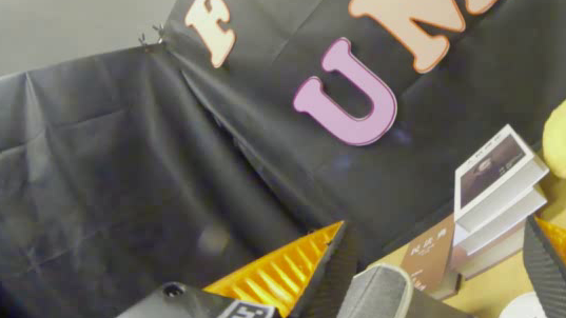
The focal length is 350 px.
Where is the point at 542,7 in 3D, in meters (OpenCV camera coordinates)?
(0.604, -0.419, 0.582)

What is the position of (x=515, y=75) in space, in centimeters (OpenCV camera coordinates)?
(59.1, -24.0, 71.5)

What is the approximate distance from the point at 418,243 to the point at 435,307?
379 mm

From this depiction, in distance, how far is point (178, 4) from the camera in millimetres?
1424

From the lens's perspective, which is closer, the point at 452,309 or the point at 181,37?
the point at 452,309

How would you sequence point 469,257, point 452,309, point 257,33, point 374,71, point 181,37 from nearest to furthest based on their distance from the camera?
point 452,309
point 469,257
point 374,71
point 257,33
point 181,37

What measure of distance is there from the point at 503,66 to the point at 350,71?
0.465 m

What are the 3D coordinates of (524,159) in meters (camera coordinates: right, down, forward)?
(0.355, 0.014, 0.429)

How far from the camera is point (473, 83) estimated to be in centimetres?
79.9

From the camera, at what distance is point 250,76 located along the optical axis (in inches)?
50.62

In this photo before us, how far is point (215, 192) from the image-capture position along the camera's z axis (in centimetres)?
122.6

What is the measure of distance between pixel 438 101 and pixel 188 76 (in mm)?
1074

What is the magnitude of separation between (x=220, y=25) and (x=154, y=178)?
700 millimetres

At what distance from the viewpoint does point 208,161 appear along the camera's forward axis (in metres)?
1.298

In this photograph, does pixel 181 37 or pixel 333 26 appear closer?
pixel 333 26

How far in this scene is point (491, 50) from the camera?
0.726m

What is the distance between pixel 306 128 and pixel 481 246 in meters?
0.829

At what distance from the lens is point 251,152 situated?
133.9 centimetres

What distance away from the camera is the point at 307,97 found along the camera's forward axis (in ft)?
3.834

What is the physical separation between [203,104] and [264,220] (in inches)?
23.19

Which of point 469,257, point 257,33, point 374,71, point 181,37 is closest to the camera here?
point 469,257

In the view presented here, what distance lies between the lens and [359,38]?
95.1 cm
